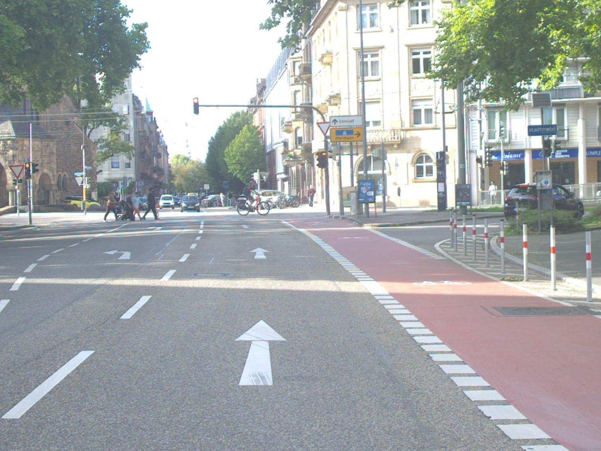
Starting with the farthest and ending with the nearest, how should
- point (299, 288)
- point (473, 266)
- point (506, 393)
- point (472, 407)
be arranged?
1. point (473, 266)
2. point (299, 288)
3. point (506, 393)
4. point (472, 407)

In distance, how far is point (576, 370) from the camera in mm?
11217

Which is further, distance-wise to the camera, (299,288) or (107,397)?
(299,288)

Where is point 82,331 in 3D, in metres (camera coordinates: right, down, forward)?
(-2.25, 1.09, 13.93)

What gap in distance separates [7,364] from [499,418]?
4.54 metres

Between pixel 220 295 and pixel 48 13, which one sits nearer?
pixel 220 295

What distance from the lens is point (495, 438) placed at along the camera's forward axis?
321 inches

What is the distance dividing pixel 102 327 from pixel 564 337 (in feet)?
15.9

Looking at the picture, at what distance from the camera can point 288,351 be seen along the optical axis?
40.8ft

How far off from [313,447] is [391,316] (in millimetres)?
7865

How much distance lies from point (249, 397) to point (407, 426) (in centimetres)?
153

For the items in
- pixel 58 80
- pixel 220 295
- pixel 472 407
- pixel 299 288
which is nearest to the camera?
pixel 472 407

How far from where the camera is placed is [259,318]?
1556cm

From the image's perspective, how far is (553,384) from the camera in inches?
409

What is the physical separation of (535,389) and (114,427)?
11.0 feet

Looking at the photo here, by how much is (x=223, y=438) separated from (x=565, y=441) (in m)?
2.05

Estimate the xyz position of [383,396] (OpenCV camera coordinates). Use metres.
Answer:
(0.60, 1.23, 9.75)

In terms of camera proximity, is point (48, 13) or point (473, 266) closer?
point (473, 266)

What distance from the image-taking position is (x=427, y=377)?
35.3 feet

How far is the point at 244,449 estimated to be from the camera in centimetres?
775

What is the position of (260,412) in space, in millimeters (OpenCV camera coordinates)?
(-271, 1252, 9101)

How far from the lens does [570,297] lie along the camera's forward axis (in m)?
18.5

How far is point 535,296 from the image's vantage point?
18.6 m
